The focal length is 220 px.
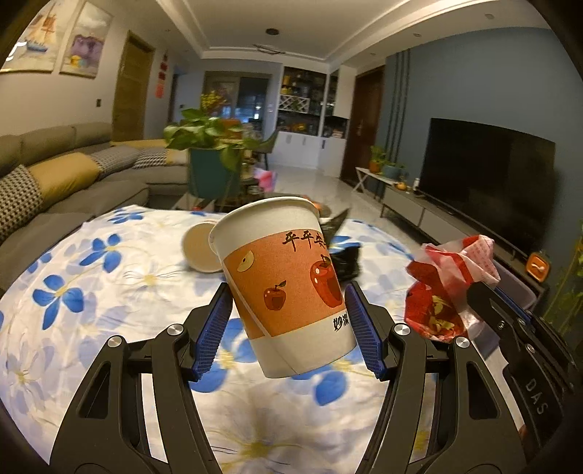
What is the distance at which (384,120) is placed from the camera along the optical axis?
2.83 m

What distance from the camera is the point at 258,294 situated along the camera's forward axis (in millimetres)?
93

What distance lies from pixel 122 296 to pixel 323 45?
4.49 meters

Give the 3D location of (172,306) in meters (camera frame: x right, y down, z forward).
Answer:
(-0.138, 0.086, 0.227)

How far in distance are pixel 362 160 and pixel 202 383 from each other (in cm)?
394.0

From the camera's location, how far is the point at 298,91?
4.14 meters

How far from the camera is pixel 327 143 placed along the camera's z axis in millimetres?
4325

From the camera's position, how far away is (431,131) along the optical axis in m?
1.76

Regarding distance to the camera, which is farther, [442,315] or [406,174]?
[406,174]

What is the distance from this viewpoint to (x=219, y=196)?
624mm

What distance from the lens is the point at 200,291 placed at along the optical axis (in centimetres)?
26.0

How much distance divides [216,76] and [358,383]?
5300 mm

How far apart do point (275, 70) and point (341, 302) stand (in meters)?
5.19

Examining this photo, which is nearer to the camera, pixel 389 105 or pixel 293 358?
pixel 293 358

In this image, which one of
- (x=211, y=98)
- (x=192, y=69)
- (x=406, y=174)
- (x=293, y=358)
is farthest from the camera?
(x=192, y=69)

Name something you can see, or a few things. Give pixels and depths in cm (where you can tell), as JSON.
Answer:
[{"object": "orange apple-printed band", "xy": [284, 281]}, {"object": "black crumpled bag", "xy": [344, 252], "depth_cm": 31.2}]

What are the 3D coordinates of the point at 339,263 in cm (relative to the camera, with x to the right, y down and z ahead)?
(7.0, 4.1, 30.3)

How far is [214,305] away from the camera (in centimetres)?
9.2
